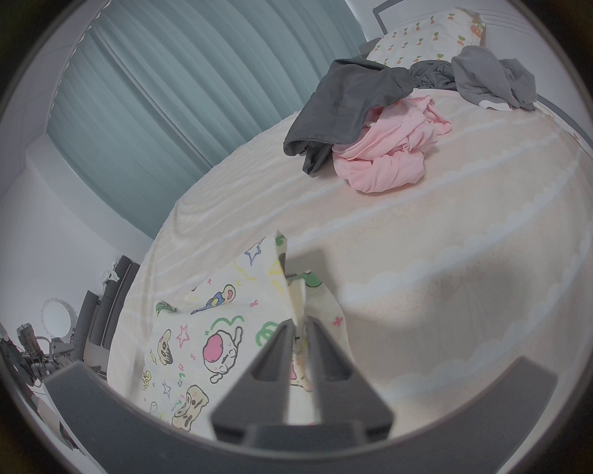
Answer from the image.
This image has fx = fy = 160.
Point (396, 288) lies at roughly 0.107 meters from the camera.
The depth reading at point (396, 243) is 0.126 meters.
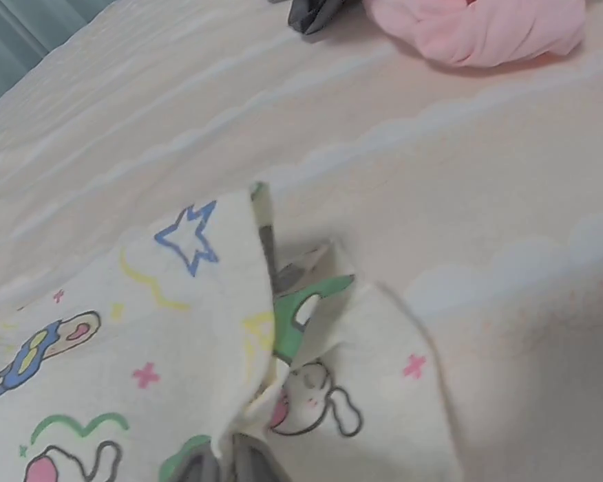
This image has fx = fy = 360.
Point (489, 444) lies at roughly 0.089 meters from the camera.
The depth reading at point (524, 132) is 0.139 meters.
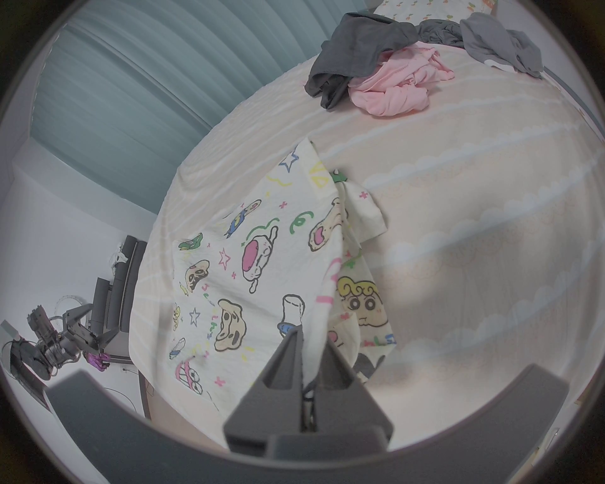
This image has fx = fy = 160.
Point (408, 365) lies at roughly 0.086 meters from the camera.
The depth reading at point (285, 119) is 0.323 meters.
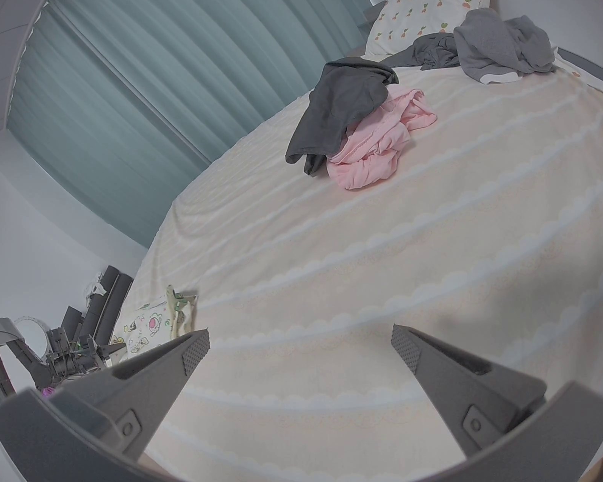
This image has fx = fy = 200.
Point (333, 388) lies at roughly 0.157 meters from the camera.
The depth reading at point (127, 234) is 1.921 meters.
